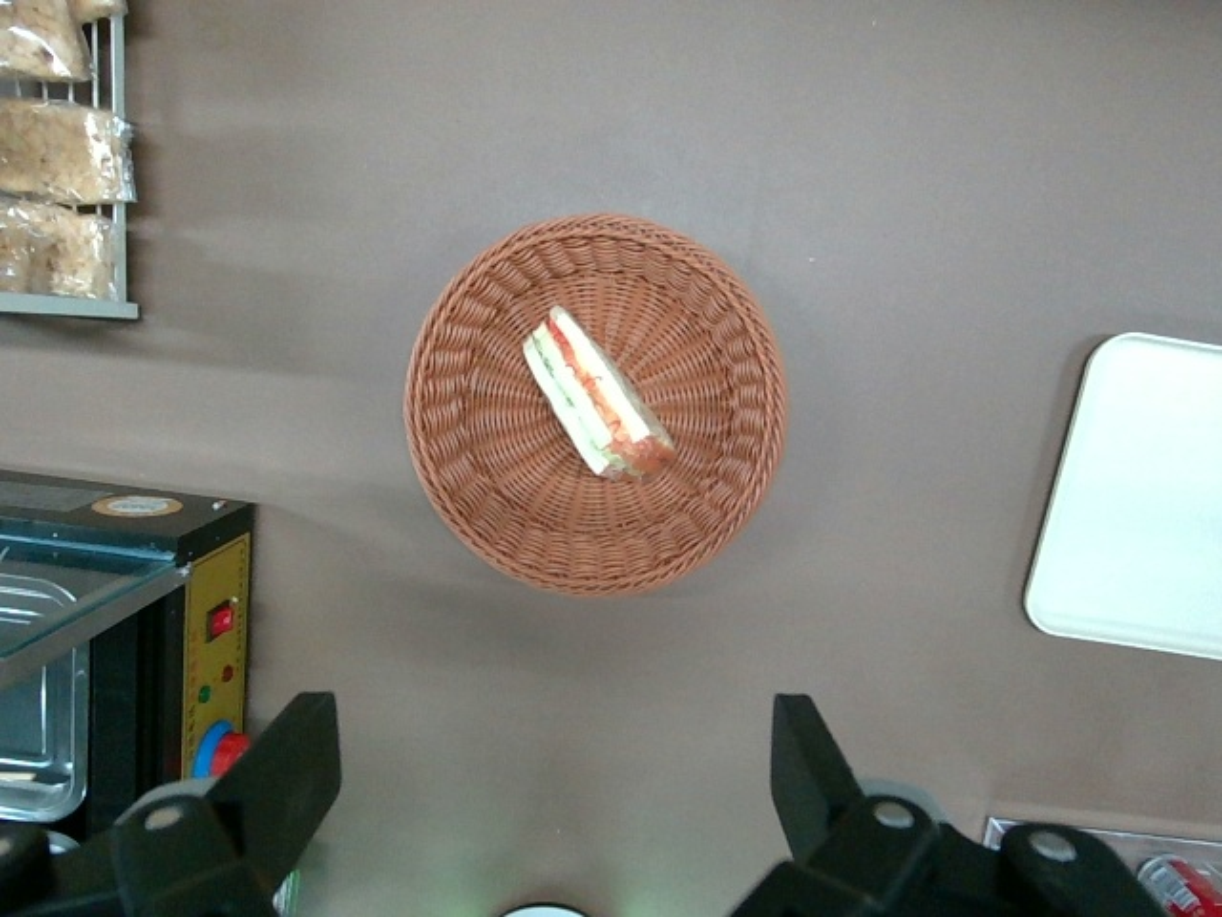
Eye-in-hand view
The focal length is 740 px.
narrower than 0.13 metres, the round reddish-brown wicker basket at (480,480)? Return a boolean. False
What's the distance to the cream tray at (1146,497) from the camera position? Measure in meters. No need to be exact. Roughly 0.63 metres.
What's the depth of the sandwich at (596,396) in this frame? Measure in meters. No need to be exact. Roughly 0.52 metres.
